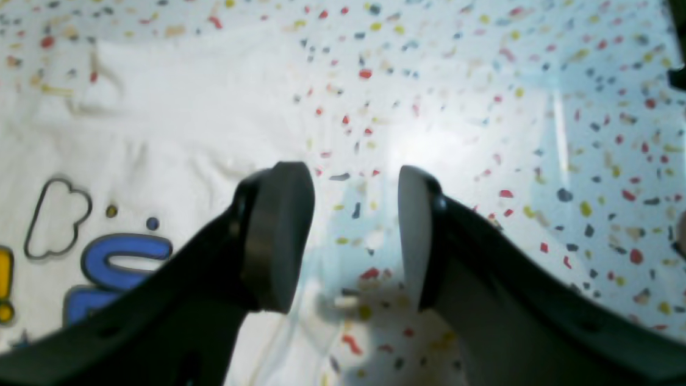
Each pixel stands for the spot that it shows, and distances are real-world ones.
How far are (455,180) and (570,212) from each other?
0.367 feet

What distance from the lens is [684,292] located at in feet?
0.97

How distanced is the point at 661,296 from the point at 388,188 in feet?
0.87

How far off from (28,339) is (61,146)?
15.9 cm

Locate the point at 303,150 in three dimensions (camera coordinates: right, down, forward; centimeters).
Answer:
(-3.5, -3.9, 30.5)

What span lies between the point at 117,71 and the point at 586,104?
45.2 centimetres

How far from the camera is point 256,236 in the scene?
0.08 m

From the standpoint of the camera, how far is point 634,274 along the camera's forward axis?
0.30 m

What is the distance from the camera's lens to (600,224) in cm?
30.8

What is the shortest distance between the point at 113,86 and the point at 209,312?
31.5 centimetres

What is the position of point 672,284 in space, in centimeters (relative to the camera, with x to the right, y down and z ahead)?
(30.1, 8.4, 29.7)

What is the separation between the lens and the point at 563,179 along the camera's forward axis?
31.6cm

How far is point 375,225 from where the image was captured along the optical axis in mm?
297

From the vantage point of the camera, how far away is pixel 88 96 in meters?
0.30

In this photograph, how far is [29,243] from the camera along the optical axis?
27.4cm

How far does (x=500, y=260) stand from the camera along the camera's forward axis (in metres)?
0.07

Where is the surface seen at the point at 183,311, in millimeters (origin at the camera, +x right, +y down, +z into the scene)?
(-31, 23, 65)

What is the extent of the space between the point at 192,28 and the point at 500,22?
30.8 centimetres
